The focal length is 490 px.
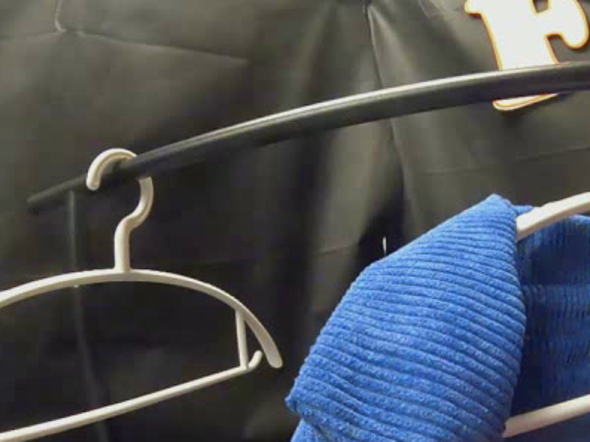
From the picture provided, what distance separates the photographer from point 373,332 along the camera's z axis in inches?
4.28

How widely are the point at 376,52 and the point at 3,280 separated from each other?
941 mm

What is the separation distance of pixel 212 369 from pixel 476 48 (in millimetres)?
804

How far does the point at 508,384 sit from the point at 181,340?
587mm

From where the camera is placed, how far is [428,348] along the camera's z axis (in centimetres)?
10.0

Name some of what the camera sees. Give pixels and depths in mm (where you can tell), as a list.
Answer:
- empty white hanger (69, 360)
- blue corduroy shirt (426, 375): 95 mm

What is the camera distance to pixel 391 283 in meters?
0.122

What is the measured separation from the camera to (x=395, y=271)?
0.413 ft

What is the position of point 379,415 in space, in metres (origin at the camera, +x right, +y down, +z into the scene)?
(0.017, 0.049, 0.096)

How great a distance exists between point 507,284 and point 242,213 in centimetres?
65.9

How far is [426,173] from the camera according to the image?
0.890m

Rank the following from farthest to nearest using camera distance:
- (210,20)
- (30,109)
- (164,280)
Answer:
(210,20) → (30,109) → (164,280)

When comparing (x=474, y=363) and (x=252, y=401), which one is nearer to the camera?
(x=474, y=363)

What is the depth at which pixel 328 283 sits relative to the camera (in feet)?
2.675

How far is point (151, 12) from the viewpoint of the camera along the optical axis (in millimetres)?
714

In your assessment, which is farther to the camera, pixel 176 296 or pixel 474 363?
pixel 176 296

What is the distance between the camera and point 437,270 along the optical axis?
0.120 metres

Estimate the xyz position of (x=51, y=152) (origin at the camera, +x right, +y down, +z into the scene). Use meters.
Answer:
(-0.328, -0.110, 0.575)
